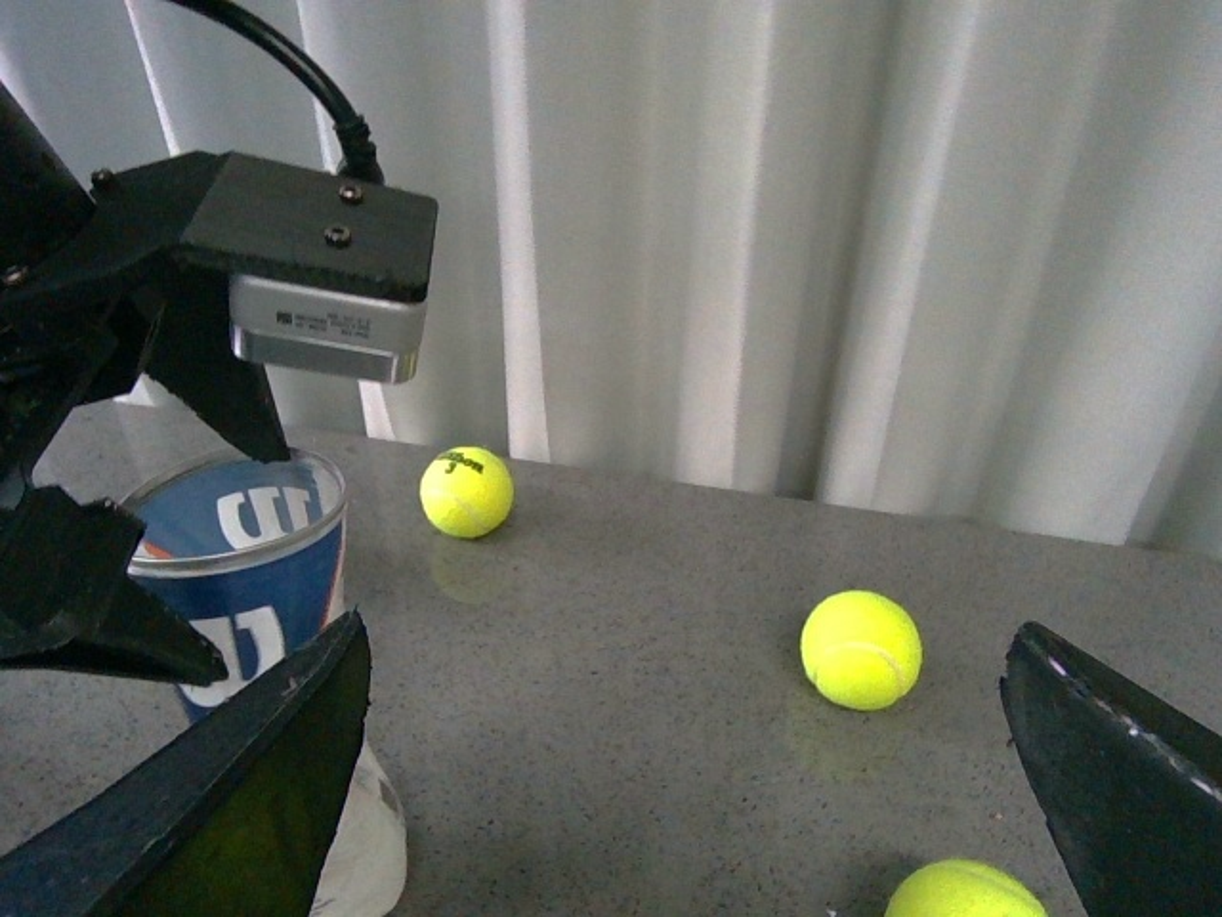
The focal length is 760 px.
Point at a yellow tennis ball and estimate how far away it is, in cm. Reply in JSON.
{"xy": [860, 639], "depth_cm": 42.2}
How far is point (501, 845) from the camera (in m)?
0.372
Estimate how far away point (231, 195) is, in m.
0.171
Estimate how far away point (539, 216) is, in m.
0.563
